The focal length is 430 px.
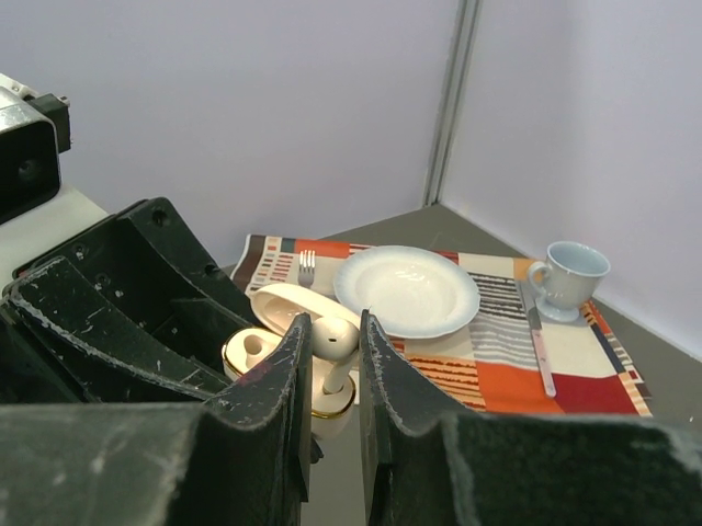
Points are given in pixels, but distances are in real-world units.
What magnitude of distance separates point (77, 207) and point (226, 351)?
0.09 m

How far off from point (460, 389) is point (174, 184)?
484 mm

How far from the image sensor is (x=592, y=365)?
0.56m

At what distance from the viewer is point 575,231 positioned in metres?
0.72

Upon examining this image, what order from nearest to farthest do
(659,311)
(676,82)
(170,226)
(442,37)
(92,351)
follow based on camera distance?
(92,351), (170,226), (676,82), (659,311), (442,37)

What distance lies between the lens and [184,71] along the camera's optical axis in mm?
557

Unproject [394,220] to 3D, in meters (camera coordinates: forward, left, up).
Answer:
(0.857, -0.087, 0.091)

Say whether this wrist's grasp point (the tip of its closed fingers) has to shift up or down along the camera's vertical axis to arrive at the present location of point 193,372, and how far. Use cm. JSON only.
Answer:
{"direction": "down", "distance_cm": 1.9}

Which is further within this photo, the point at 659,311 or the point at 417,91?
the point at 417,91

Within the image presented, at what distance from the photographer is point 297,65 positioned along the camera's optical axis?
64.1 centimetres

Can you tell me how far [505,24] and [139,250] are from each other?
2.477 feet

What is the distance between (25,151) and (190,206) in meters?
0.53

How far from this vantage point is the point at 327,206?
0.82m

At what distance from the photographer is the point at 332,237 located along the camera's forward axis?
0.80m

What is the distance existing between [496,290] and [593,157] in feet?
0.84

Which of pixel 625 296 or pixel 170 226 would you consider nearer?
pixel 170 226

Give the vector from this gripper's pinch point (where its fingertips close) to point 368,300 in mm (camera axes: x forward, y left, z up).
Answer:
(470, -28, -29)

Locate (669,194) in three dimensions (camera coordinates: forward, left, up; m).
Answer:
(0.594, -0.446, 0.101)

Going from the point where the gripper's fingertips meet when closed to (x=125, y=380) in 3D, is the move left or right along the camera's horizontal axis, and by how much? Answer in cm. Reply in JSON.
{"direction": "left", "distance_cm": 8.6}

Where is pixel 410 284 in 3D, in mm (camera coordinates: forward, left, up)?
(655, -91, -27)

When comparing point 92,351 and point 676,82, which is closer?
point 92,351

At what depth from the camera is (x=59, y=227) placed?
0.18 m

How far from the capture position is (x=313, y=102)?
0.69 m

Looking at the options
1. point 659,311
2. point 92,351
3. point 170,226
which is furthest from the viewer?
point 659,311

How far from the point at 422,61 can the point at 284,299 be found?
73.6cm

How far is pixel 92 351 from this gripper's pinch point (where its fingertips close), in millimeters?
88

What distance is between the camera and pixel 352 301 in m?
0.59
